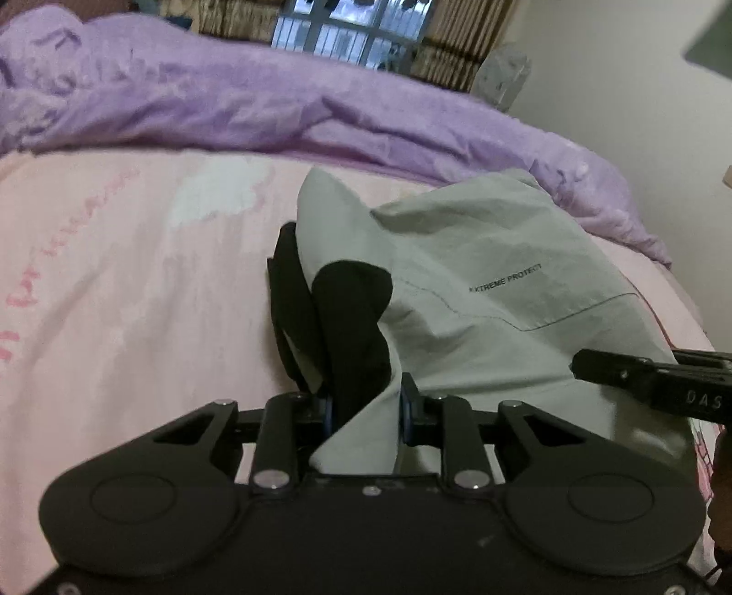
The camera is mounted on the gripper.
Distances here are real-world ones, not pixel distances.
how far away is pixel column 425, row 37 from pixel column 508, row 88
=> Going straight from pixel column 508, row 88 to pixel column 425, row 37 covers 73.2 cm.
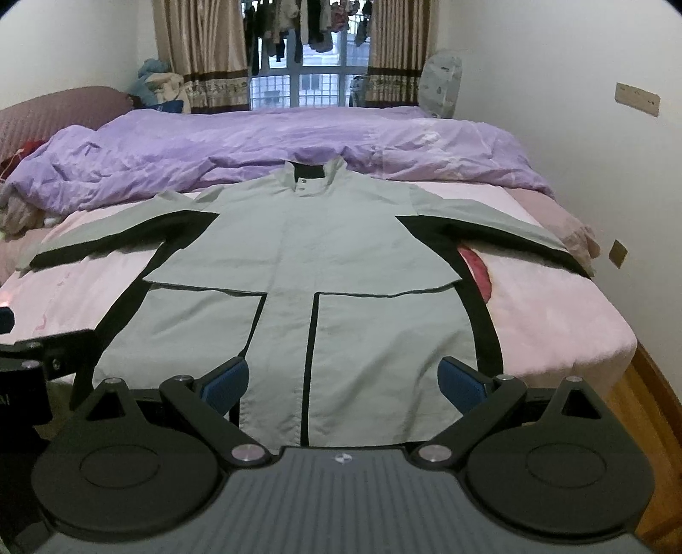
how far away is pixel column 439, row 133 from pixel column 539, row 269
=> Going straight from pixel column 539, row 269 to pixel column 439, row 133 covers 64.0 cm.
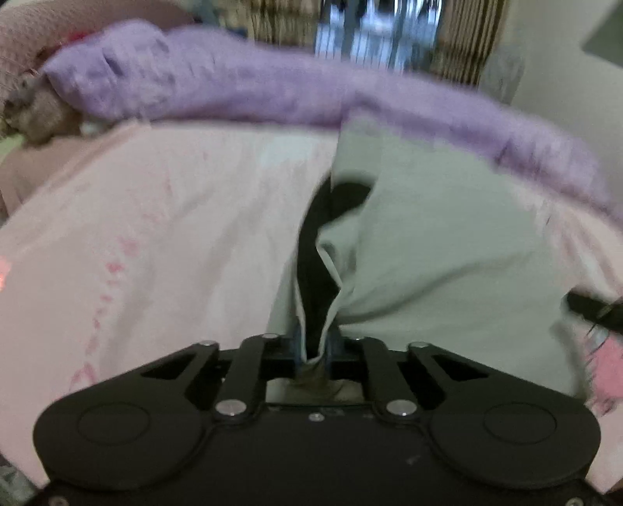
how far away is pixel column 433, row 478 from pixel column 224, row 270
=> Going straight from pixel column 224, row 270 to pixel column 433, row 478 covers 24.6 cm.
